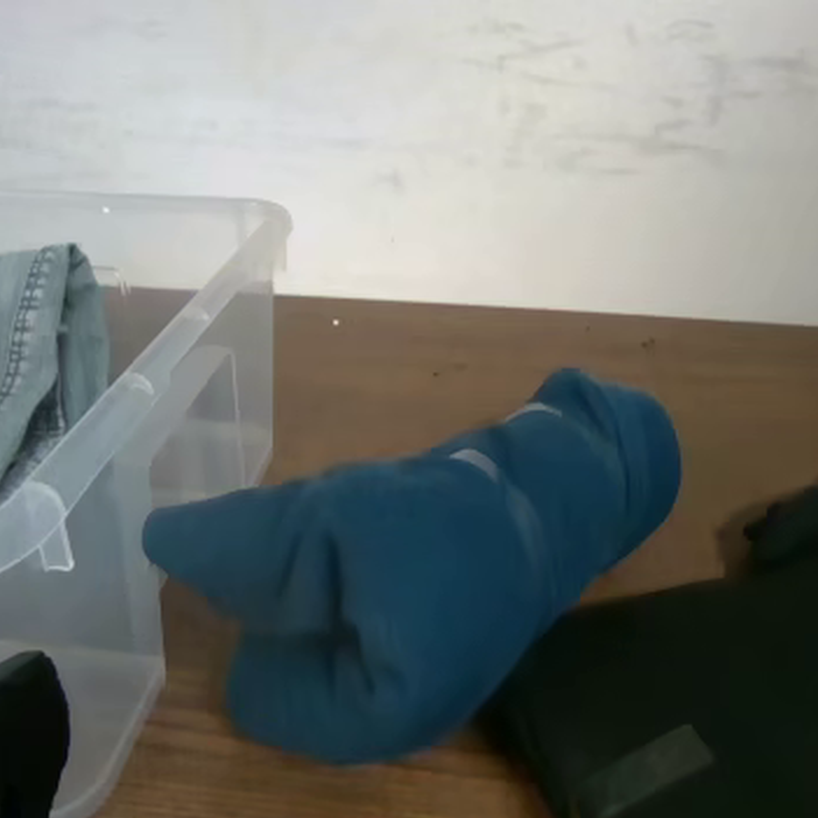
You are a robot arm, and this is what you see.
Ignoring the half of the frame that the grey strip at 672,756 is missing from, which half remains to look at, right or left?
Right
To tow the grey strip at 672,756 toward the nearer side edge of the picture, do you pull it right?
Yes
